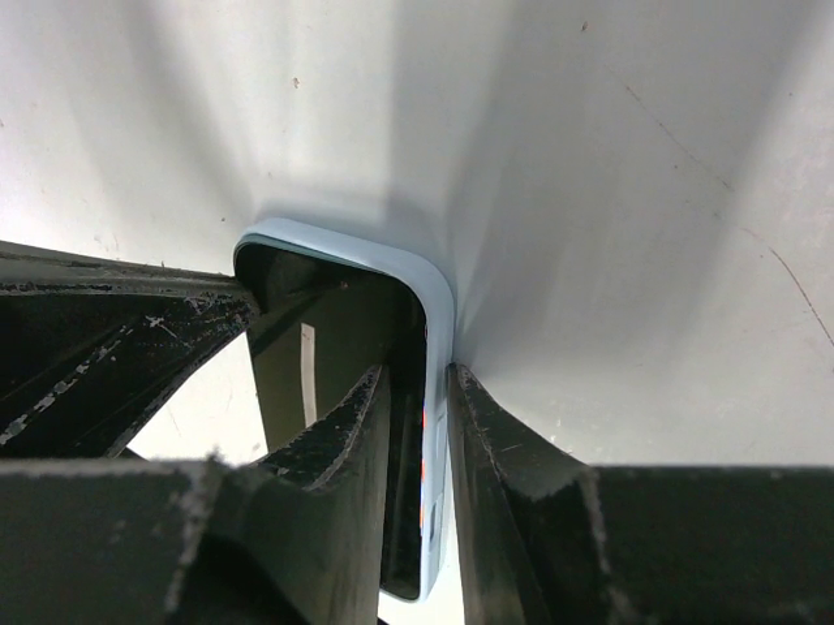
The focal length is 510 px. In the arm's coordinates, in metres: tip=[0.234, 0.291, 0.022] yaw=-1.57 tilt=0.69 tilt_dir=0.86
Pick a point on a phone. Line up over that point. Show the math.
Phone: at (352, 305)
Spot straight below the gripper: (413, 365)
Gap right in the image ≈ -0.019 m
Gap up in the image ≈ 0.016 m
Image right, in the arm's axes = (cos(yaw), sin(yaw)) = (cos(-1.57), sin(-1.57)) = (0.001, -1.000)
Image up, in the arm's axes = (-sin(yaw), cos(yaw)) = (1.000, 0.001)
Move = gap right · image right + gap up · image up = -0.019 · (0.001, -1.000) + 0.016 · (1.000, 0.001) = (0.016, 0.019) m
Goal = tip + move = (0.234, 0.291) + (0.016, 0.019) = (0.250, 0.310) m
Length of the move = √(0.016² + 0.019²) = 0.025 m
Lined up before moving (within 0.02 m)? 0.025 ≥ 0.02, so no
